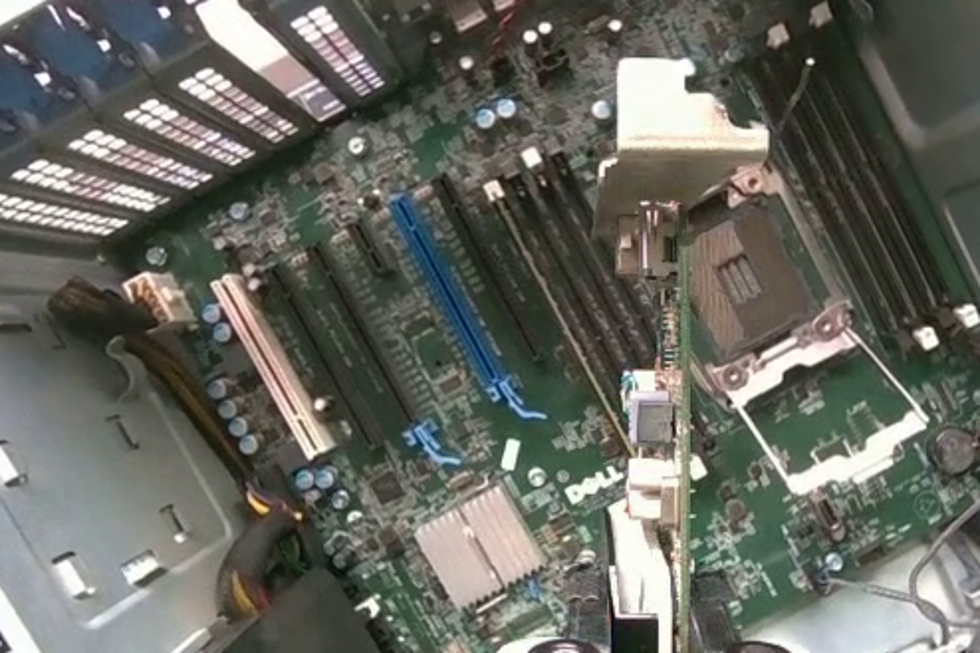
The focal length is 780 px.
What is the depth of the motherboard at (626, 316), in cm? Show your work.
Physical size ≈ 30.3 cm
Endpoints: (306, 503), (902, 156)
Size in pixels = √((902 - 306)² + (503 - 156)²) = 690 px
Depth = focal length · physical size / size in pixels = 780 · 30.3 / 690 = 34.3 cm
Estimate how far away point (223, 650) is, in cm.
24.0
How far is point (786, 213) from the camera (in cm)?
34.5
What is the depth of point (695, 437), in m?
0.348
